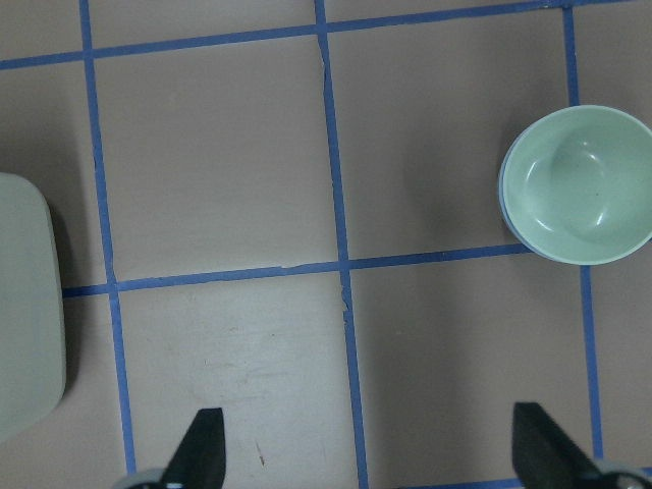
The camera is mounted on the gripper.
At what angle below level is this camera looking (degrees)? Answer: 84 degrees
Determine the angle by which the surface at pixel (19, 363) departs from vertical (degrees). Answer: 7 degrees
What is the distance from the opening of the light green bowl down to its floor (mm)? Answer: 42 mm
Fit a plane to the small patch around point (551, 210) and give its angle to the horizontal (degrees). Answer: 3 degrees
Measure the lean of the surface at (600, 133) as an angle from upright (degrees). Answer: 26 degrees
